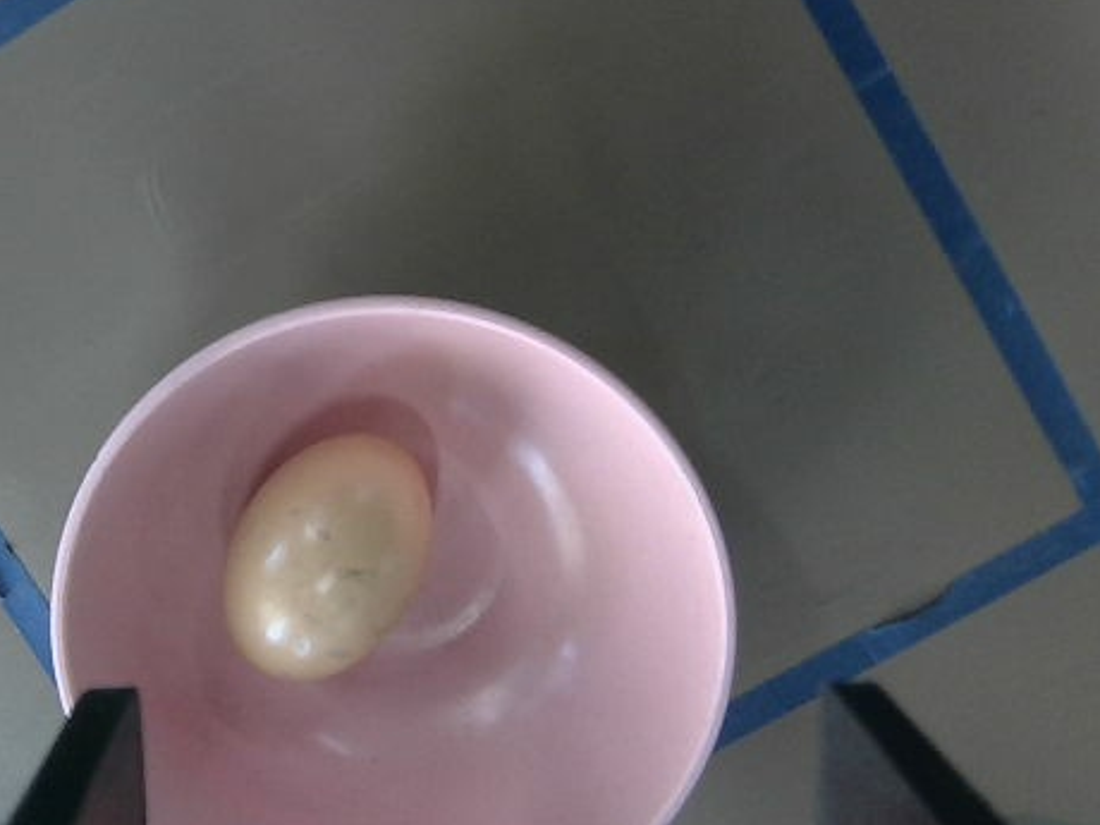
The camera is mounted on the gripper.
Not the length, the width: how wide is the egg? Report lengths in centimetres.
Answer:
around 4.3 cm
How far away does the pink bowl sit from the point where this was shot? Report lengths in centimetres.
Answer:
around 23.7 cm
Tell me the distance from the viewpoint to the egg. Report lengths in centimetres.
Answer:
around 24.4 cm
